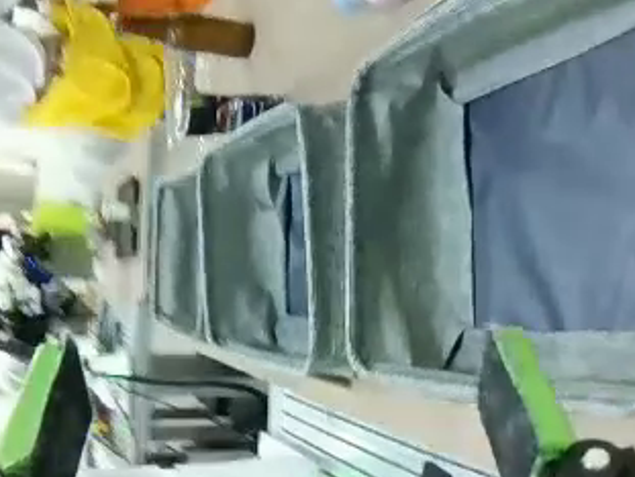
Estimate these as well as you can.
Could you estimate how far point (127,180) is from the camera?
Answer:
From the look of it, point (127,180) is 2.65 m from the camera.
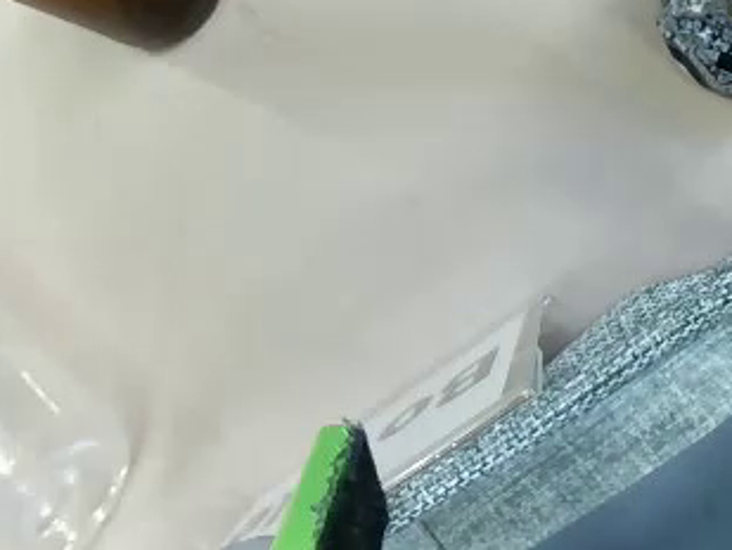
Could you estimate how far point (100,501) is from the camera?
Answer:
From the look of it, point (100,501) is 0.30 m from the camera.
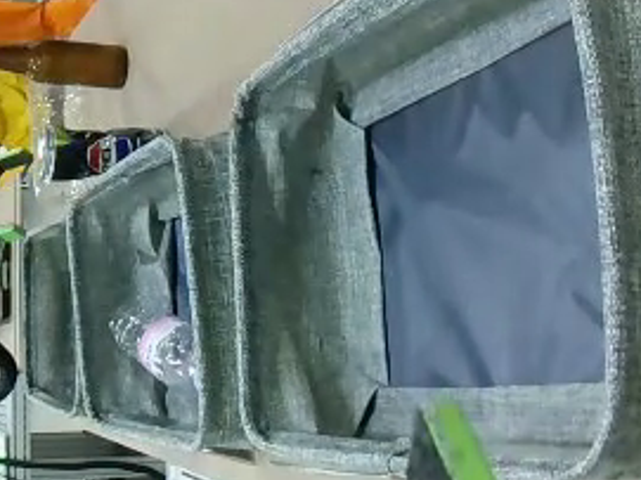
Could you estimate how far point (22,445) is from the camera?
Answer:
From the look of it, point (22,445) is 2.34 m from the camera.
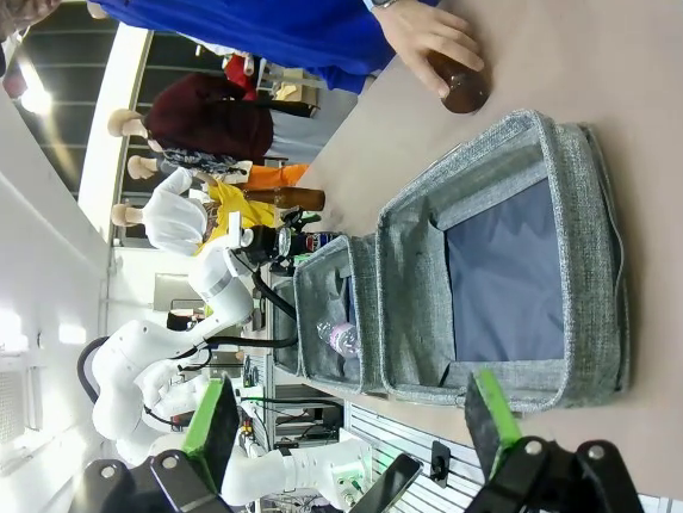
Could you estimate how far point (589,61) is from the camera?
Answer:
From the look of it, point (589,61) is 0.31 m from the camera.
